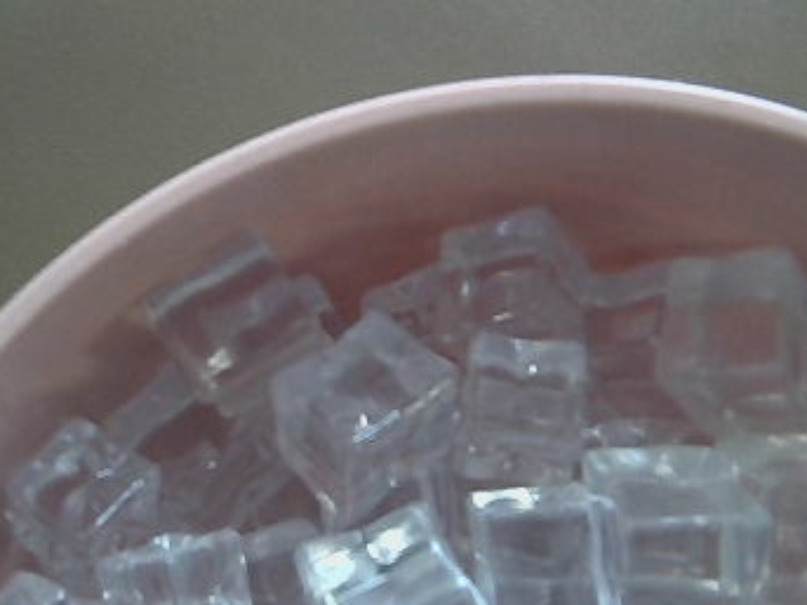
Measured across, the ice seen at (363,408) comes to thirty-one millimetres.
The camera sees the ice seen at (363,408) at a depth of one hundred seventy-nine millimetres.
